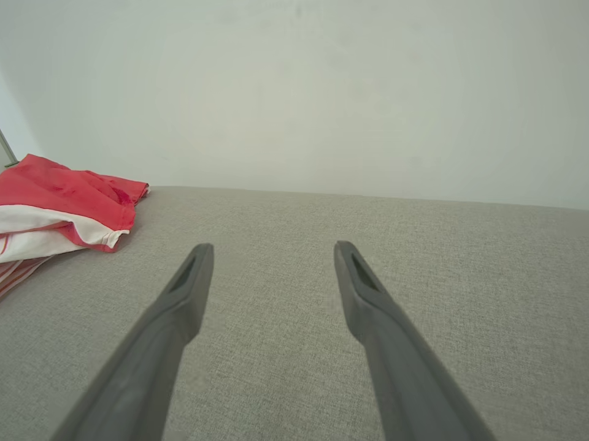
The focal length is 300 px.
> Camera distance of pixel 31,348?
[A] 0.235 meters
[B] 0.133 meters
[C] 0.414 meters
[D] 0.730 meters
[A] 0.235 meters
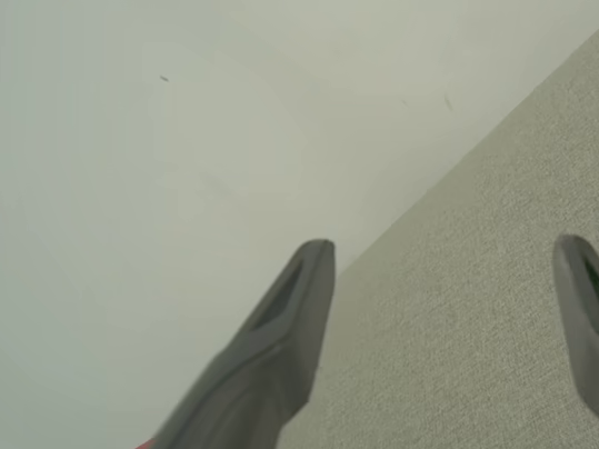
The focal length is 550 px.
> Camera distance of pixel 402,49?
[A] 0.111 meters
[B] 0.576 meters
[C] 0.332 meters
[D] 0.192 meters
[B] 0.576 meters
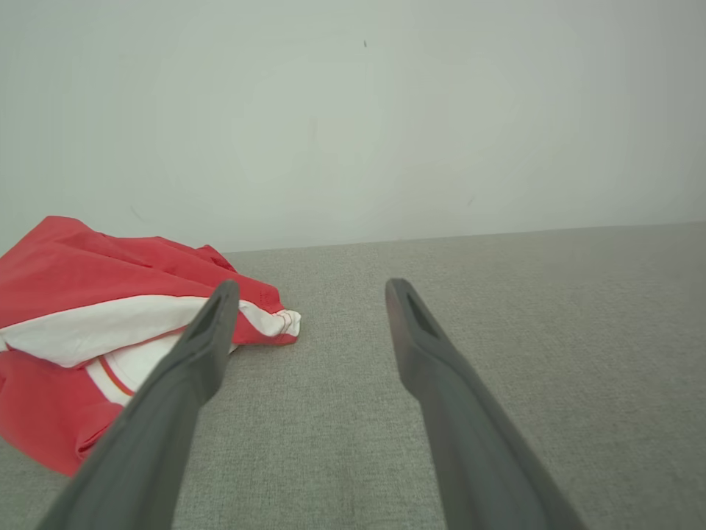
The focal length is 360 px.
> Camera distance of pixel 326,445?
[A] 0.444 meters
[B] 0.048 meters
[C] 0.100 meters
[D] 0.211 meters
[D] 0.211 meters
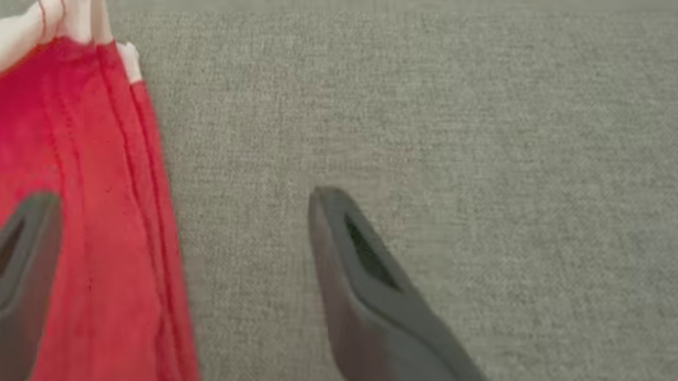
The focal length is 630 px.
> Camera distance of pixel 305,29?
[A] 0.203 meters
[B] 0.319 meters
[A] 0.203 meters
